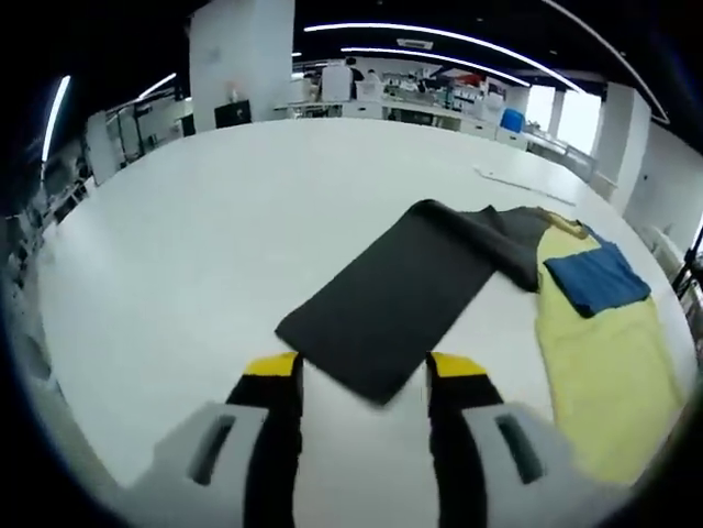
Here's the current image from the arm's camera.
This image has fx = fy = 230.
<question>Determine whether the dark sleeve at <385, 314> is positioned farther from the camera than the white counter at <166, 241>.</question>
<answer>no</answer>
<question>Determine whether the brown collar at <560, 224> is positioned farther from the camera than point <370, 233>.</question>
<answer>yes</answer>
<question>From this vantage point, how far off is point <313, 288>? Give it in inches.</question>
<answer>7.2 inches</answer>
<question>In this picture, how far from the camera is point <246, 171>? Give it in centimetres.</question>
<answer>39.2 centimetres</answer>
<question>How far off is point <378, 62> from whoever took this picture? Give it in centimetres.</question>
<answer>432.6 centimetres</answer>
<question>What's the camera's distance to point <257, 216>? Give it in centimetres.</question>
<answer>26.4 centimetres</answer>
